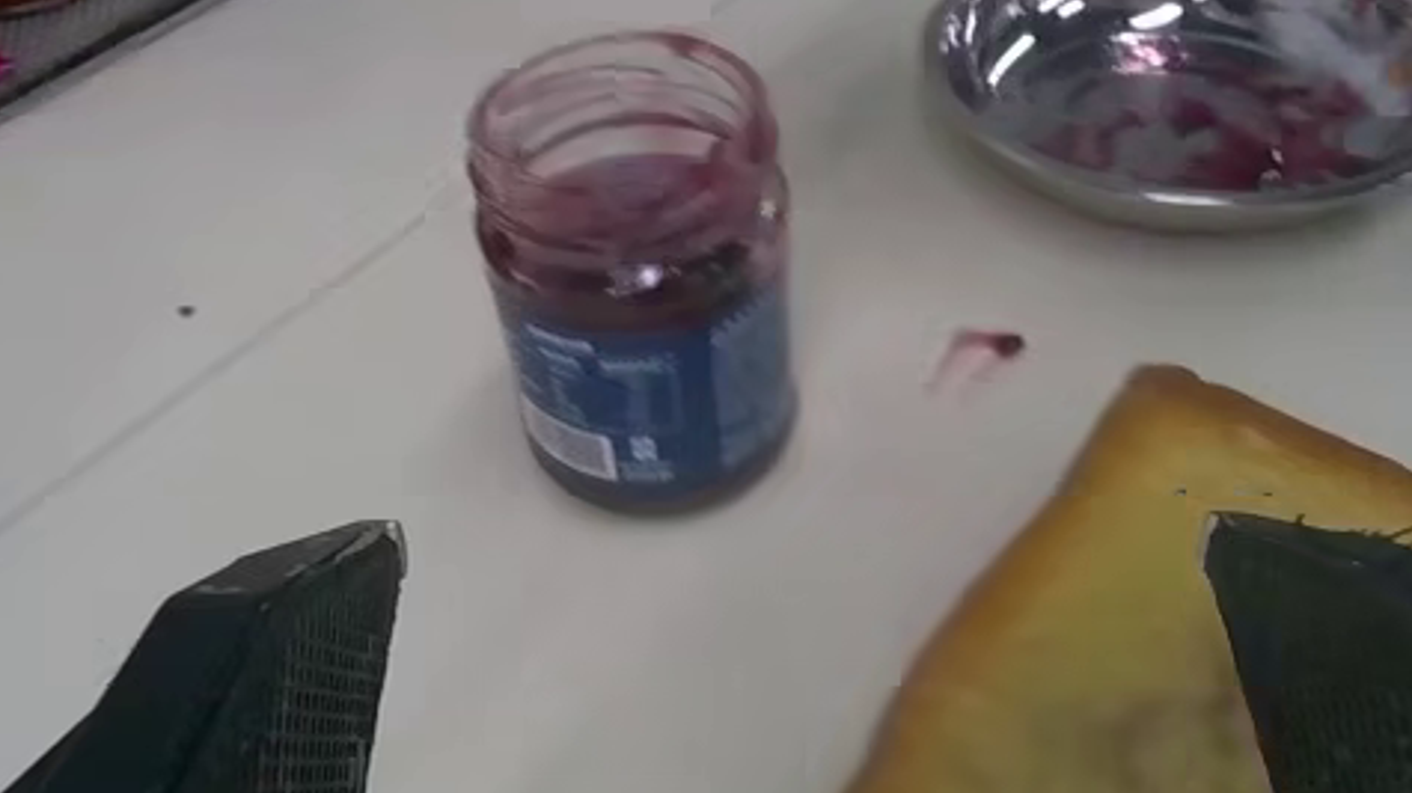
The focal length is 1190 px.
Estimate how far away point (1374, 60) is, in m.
0.313
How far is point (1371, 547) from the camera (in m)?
0.081
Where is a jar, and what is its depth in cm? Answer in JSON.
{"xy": [622, 328], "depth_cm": 20.4}
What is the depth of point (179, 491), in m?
0.260
